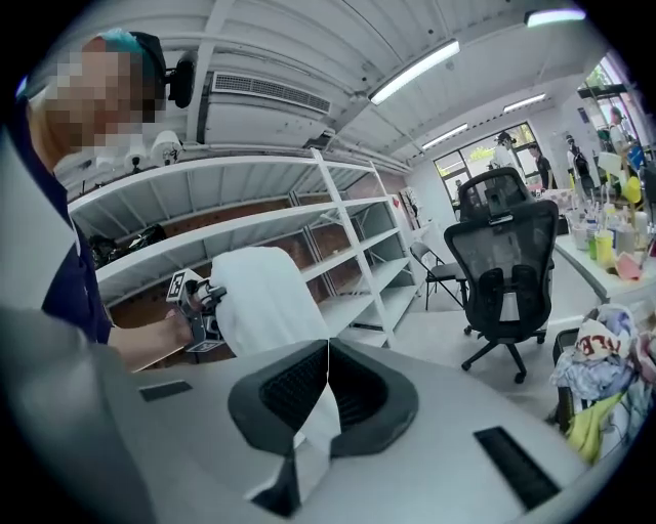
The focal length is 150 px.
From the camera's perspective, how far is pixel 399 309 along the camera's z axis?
1.571 metres

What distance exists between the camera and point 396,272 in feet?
5.262

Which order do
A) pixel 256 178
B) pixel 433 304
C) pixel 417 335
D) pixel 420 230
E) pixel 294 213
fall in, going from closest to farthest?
pixel 294 213 → pixel 256 178 → pixel 417 335 → pixel 433 304 → pixel 420 230

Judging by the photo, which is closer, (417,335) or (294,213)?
(294,213)

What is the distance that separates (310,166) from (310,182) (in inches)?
13.05

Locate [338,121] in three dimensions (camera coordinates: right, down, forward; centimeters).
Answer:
(13.1, -208.4, 180.7)

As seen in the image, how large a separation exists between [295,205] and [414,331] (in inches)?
71.91

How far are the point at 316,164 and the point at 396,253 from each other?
5.133 ft

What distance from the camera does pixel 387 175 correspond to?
3.772 m

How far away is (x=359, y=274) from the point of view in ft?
7.165

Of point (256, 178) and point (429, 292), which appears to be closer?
point (256, 178)

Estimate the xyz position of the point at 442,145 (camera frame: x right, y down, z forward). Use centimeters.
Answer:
(340.7, -354.9, 340.2)

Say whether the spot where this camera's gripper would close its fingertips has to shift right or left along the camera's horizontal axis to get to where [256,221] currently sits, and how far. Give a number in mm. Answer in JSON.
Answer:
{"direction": "left", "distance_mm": 387}

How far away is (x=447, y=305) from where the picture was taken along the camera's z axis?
4.827 ft

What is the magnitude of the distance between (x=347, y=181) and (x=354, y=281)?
131.9 cm

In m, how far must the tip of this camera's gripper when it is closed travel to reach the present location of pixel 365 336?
1.512

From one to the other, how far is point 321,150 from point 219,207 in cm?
164.5

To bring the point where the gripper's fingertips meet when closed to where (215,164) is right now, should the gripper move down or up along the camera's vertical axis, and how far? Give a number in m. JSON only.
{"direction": "up", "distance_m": 0.608}

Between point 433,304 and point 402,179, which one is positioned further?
point 402,179

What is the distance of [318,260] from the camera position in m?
1.674

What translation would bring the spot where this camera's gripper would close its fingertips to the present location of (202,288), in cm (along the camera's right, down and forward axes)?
(-21.6, -0.8, 11.8)

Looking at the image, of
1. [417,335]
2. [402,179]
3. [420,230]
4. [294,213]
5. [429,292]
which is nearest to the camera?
[294,213]

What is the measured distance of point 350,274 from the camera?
2.082 metres

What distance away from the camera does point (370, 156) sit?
270.1cm

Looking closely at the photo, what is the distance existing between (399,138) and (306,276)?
3.926m

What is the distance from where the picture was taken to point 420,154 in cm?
385.3

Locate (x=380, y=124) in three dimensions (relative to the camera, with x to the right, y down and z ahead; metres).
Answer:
(0.923, -2.513, 2.177)
